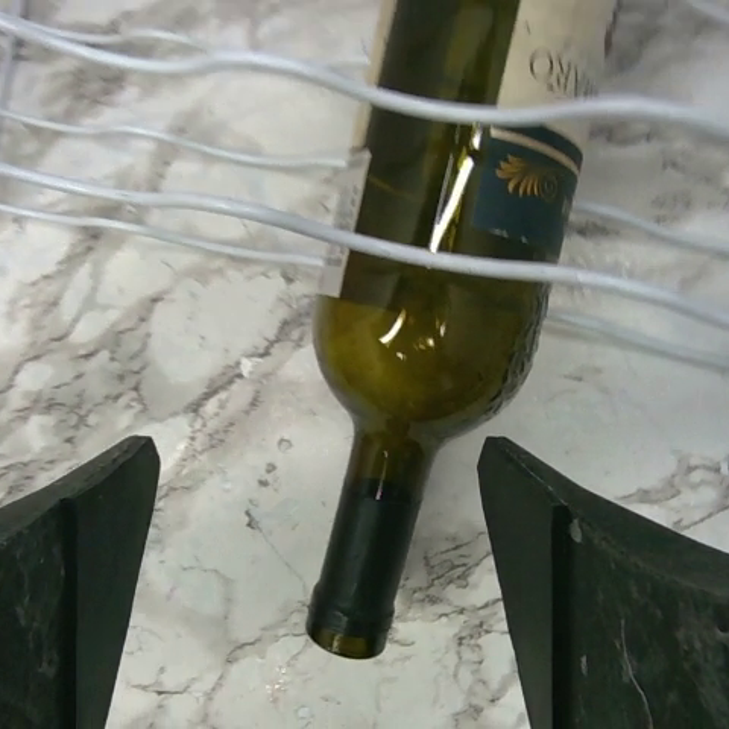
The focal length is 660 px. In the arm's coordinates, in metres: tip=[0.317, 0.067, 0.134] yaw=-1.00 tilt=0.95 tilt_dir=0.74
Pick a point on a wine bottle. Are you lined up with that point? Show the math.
Wine bottle: at (433, 304)
Spot straight below the gripper: (368, 439)
Gap right in the picture ≈ 0.022 m
Gap up in the picture ≈ 0.038 m
Picture right, in the arm's axes = (cos(yaw), sin(yaw)) = (cos(-1.00), sin(-1.00)) = (0.540, -0.841)
Picture up, in the arm's axes = (-sin(yaw), cos(yaw)) = (0.841, 0.540)
Move = gap right * picture right + gap up * picture up = 0.022 * (0.540, -0.841) + 0.038 * (0.841, 0.540) = (0.044, 0.002) m
Target = tip + move = (0.317, 0.067) + (0.044, 0.002) = (0.361, 0.069) m
Length of the move = sqrt(0.044^2 + 0.002^2) = 0.044 m
Lined up (within 0.02 m)? 0.044 >= 0.02, so no
